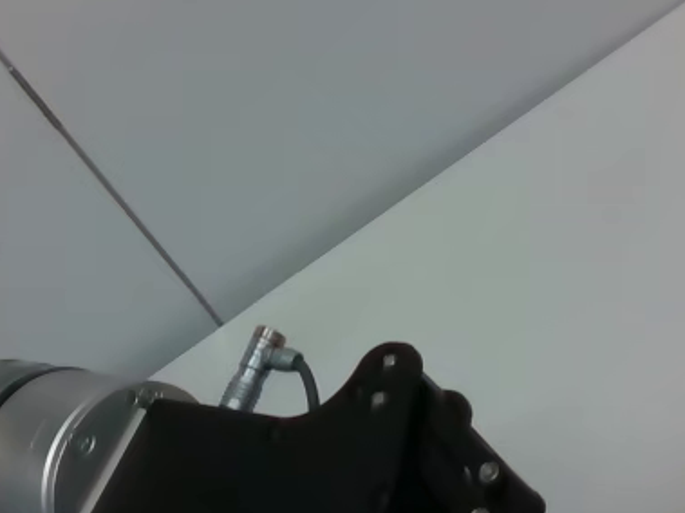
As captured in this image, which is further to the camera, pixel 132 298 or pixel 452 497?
pixel 132 298

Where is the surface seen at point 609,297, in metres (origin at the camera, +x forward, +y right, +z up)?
(0.556, 0.134, -0.021)

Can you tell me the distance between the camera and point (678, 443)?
47.0 centimetres

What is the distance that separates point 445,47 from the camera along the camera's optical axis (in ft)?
2.30

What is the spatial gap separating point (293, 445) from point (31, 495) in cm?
8.0

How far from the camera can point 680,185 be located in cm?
59.3

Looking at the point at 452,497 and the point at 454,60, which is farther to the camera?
the point at 454,60

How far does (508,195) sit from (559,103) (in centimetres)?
8.8

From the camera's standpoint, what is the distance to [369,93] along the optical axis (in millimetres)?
701

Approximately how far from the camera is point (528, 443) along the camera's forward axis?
51.2 cm

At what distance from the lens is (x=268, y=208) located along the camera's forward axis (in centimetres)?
71.5

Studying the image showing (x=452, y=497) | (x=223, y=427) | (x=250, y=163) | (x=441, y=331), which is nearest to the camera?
(x=452, y=497)

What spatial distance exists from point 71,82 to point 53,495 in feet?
1.36

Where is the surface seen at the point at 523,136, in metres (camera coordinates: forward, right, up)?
(0.704, 0.115, 0.077)

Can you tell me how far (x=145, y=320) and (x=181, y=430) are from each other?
46.8 cm

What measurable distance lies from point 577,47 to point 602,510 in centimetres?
36.3

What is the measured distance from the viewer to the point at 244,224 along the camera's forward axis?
716 mm

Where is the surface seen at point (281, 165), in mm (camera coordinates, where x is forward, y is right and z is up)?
(705, -40, 59)

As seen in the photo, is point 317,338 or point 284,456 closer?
point 284,456

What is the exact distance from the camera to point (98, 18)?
0.63 m

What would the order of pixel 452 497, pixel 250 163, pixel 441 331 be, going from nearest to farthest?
pixel 452 497 < pixel 441 331 < pixel 250 163

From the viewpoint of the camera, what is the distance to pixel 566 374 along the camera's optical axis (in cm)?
53.2
